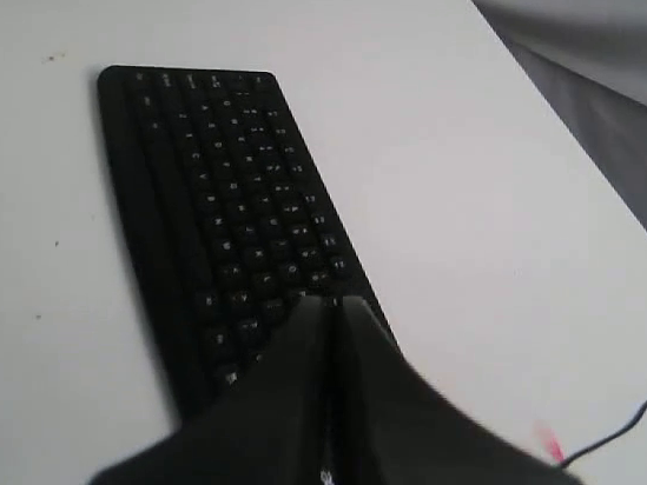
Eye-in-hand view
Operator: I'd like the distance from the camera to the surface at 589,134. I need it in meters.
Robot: 1.151 m
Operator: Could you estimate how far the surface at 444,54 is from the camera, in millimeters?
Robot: 662 mm
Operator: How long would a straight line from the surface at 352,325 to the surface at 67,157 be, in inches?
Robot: 13.3 in
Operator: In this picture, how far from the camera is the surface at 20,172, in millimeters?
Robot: 361 mm
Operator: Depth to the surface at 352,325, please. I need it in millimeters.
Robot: 102 mm
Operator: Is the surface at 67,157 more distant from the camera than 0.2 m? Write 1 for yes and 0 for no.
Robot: 1
